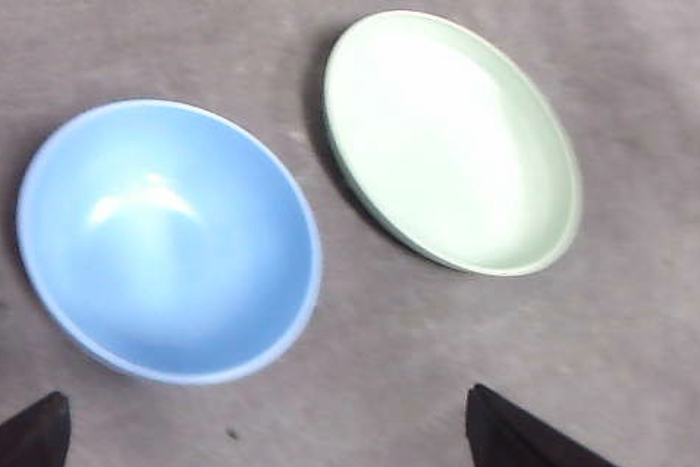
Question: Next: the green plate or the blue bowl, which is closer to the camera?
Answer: blue bowl

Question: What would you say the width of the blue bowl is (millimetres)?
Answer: 141

